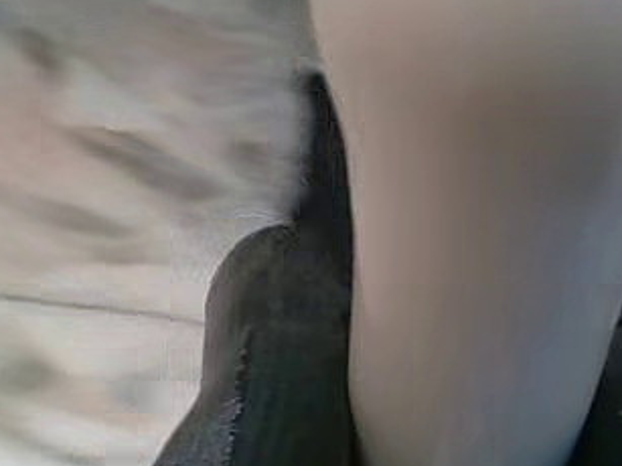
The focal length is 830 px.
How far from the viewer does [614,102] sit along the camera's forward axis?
63mm

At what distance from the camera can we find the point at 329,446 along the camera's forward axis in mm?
65

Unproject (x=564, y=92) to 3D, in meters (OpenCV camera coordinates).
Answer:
(0.020, -0.011, 0.063)

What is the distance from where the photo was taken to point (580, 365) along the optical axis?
0.202ft

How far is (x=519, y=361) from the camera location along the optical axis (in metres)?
0.06

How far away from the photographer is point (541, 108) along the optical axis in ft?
0.21

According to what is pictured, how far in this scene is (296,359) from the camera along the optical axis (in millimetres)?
72

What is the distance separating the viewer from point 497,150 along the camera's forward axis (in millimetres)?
65

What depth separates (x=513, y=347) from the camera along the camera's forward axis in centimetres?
5.9

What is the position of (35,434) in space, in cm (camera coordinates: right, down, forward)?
(-31.2, 23.0, 95.3)

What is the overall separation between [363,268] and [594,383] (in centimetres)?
2.2

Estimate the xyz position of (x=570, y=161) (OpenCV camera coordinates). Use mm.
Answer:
(21, -6, 65)

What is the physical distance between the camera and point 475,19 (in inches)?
2.40
